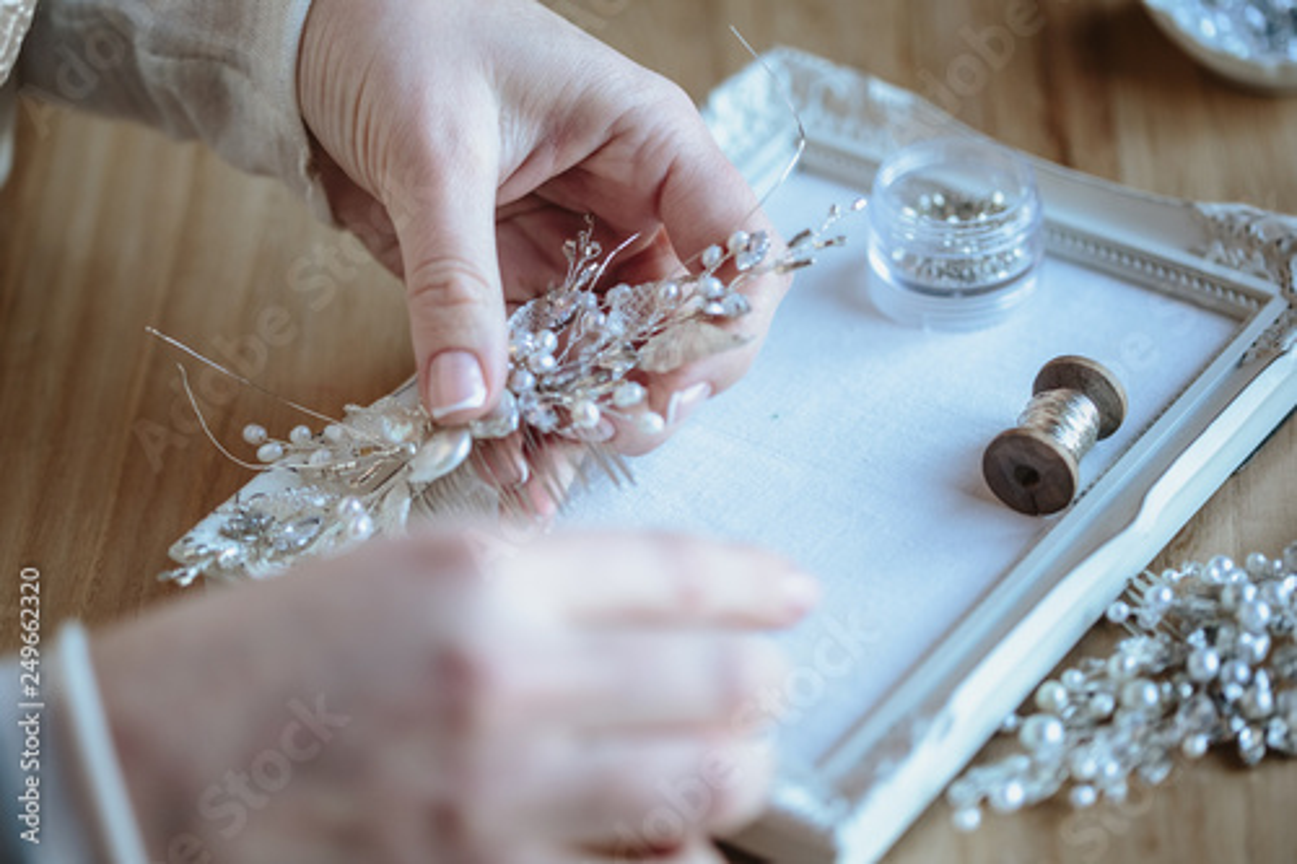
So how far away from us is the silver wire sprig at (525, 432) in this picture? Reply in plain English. I'd say 46.3 cm.
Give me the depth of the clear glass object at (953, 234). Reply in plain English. About 50.4 cm from the camera.
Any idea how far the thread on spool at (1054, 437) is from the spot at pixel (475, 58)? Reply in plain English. Around 14.3 cm.
